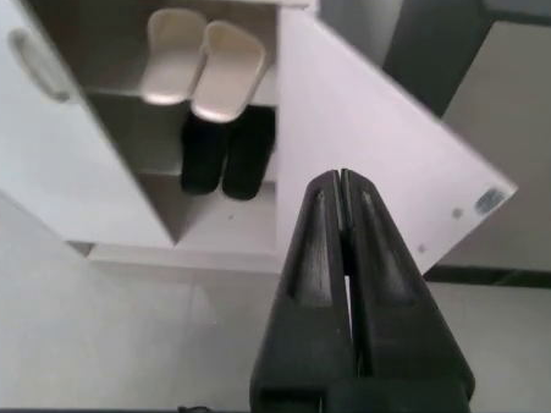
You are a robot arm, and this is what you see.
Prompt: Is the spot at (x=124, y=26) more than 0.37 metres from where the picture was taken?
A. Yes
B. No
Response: A

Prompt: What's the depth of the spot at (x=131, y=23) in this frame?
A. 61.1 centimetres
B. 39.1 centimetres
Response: A

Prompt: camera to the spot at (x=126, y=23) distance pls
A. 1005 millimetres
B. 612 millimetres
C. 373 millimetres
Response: B

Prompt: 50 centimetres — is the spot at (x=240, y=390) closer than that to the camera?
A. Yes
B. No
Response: B

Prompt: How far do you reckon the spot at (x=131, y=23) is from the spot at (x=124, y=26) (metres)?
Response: 0.012 metres.

